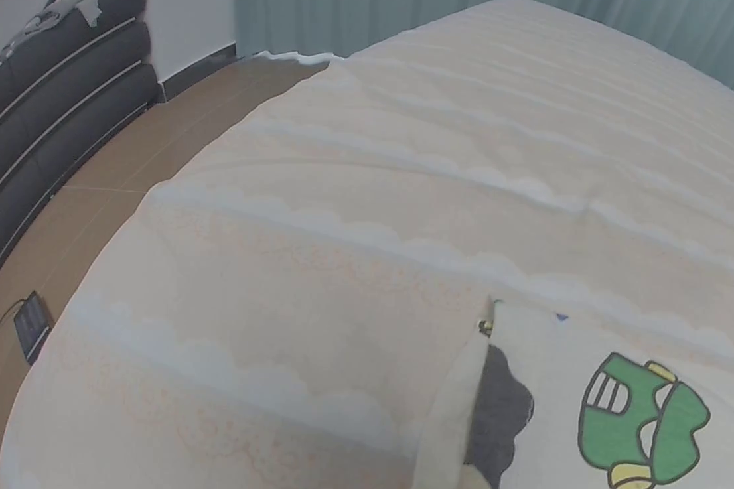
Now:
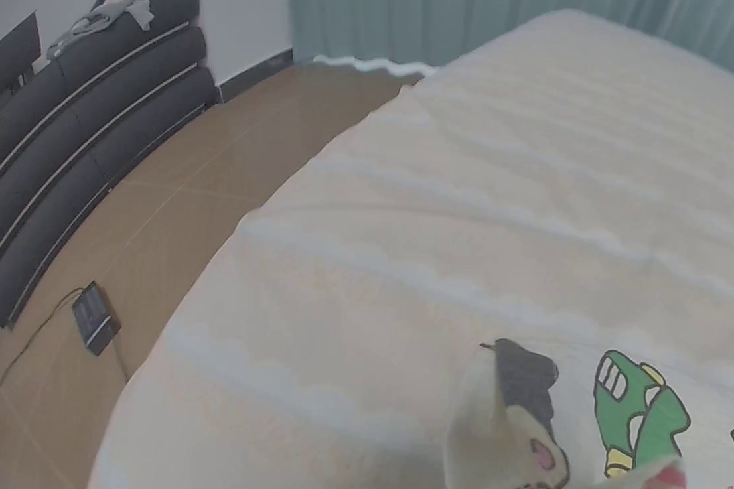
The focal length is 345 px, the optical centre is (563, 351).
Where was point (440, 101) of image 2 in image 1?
[370, 67]
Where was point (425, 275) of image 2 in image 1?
[329, 223]
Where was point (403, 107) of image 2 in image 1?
[330, 75]
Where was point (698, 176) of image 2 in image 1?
[640, 139]
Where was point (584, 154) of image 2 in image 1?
[517, 113]
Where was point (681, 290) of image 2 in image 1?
[621, 239]
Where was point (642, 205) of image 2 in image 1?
[578, 160]
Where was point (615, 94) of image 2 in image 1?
[556, 66]
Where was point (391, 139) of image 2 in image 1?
[312, 102]
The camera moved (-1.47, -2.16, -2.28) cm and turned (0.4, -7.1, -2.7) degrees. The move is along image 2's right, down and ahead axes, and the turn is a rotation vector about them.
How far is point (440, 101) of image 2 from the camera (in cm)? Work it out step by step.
Match in image 1: (370, 67)
Lens distortion: too large to triangulate
Depth ≈ 26.5 cm
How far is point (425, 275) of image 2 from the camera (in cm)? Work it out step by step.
Match in image 1: (329, 223)
Lens distortion: too large to triangulate
Depth ≈ 16.2 cm
